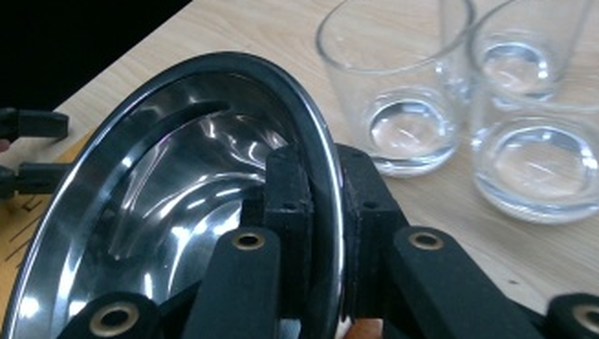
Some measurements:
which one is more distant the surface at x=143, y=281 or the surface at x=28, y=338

surface at x=143, y=281

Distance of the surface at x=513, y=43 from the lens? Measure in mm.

196

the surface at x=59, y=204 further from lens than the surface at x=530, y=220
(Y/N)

N

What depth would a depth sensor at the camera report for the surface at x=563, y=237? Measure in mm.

191

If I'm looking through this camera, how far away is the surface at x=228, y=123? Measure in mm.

170

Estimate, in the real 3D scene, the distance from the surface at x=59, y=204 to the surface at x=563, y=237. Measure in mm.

229

